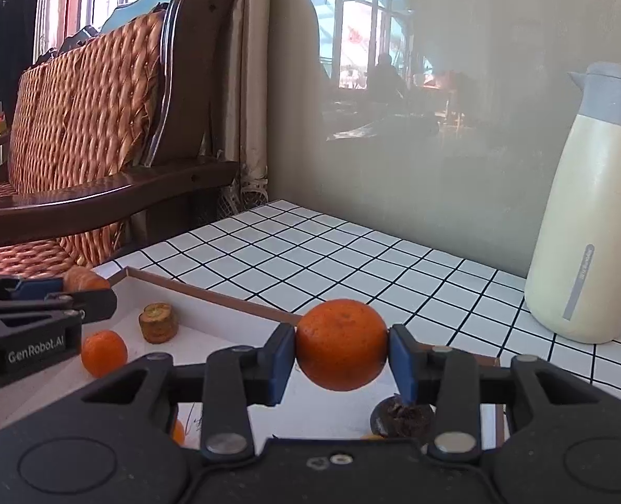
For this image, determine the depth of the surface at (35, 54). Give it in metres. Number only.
1.468
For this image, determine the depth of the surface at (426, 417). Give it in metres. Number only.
0.230
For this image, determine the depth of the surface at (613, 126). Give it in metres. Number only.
0.255
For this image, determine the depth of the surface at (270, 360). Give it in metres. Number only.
0.103
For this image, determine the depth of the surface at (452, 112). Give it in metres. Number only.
0.485
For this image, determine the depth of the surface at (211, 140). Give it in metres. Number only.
0.701
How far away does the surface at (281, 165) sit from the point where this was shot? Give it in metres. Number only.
0.718
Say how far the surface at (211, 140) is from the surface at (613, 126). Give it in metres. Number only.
0.646
